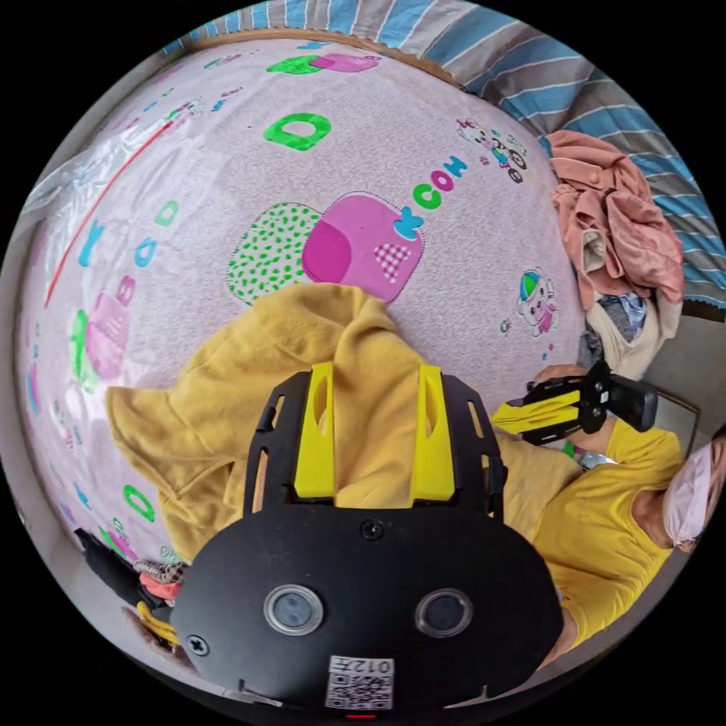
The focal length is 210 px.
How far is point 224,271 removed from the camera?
18.6cm

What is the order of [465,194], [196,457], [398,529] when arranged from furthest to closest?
[465,194] → [196,457] → [398,529]

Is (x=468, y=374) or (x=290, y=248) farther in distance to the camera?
(x=468, y=374)

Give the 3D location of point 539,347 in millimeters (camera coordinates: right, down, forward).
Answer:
(307, -36, 302)

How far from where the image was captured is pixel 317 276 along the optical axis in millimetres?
210

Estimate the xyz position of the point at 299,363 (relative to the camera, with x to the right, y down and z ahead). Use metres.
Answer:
(-0.060, -0.004, 0.178)

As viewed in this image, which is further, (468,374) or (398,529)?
(468,374)

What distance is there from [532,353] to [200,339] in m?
0.487

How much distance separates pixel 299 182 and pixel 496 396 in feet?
1.309

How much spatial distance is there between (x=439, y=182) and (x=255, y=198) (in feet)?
0.777

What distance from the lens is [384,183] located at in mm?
202

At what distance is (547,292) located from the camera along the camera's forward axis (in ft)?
0.944

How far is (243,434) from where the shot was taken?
17.7cm

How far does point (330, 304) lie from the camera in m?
0.195

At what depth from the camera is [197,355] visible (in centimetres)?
17.1

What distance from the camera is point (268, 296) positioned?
0.164 meters

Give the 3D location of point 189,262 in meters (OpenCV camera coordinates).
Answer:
(-0.205, -0.121, 0.172)

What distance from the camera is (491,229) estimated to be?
9.55 inches

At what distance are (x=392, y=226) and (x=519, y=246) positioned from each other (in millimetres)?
225

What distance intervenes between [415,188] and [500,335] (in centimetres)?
23.6

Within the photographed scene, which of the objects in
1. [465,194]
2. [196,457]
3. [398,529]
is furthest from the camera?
[465,194]

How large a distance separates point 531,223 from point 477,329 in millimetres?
255

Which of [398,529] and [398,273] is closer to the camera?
[398,529]
